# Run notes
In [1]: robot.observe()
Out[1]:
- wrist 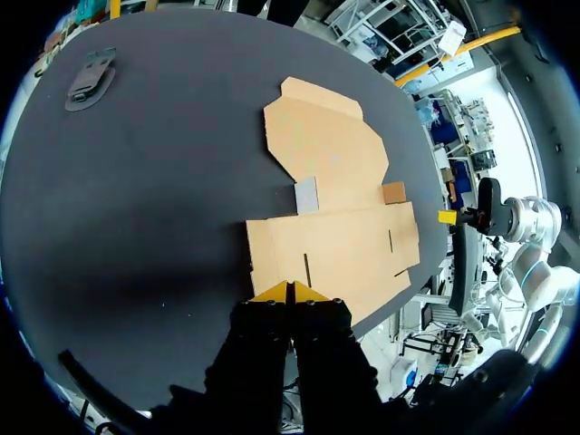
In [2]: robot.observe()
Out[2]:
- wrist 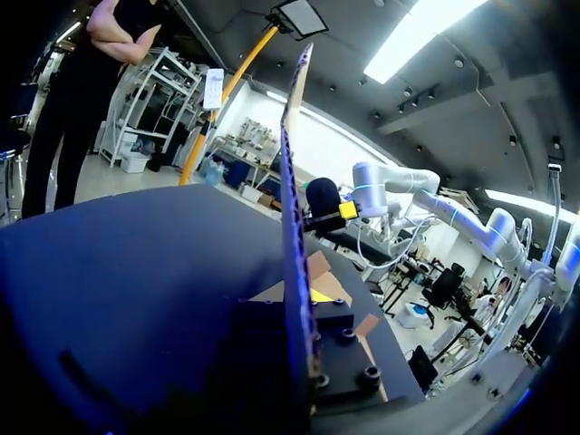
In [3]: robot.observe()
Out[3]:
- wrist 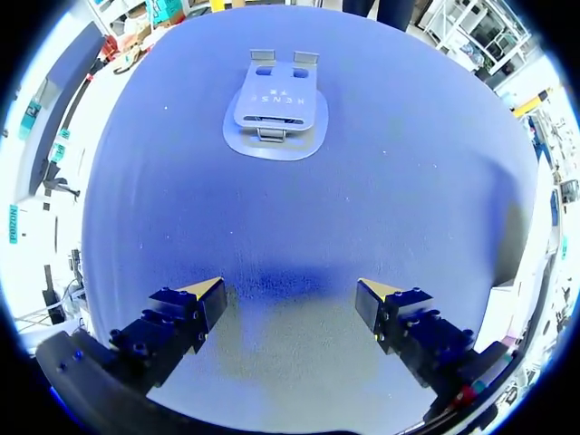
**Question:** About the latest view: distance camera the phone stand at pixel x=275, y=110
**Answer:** 12.0 centimetres

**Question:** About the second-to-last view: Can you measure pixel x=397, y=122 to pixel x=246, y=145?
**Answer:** 367.0 centimetres

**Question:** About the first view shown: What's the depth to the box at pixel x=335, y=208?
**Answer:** 25.9 centimetres

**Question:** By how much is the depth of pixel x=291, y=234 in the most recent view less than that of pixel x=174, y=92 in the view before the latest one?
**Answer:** 245.3 centimetres

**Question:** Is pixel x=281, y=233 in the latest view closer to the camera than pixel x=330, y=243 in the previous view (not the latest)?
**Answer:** Yes

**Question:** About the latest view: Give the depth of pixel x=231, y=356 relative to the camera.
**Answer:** 11.4 centimetres

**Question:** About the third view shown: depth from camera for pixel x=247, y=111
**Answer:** 11.9 centimetres

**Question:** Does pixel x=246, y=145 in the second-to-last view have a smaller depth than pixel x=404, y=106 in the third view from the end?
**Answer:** No

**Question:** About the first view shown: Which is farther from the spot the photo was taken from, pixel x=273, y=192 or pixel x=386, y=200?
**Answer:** Pixel x=386, y=200

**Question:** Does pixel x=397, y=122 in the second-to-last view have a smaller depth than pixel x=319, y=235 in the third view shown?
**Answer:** No

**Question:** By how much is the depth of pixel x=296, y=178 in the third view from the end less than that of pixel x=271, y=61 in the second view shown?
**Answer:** 360.7 centimetres

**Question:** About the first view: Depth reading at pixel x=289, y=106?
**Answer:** 24.5 centimetres

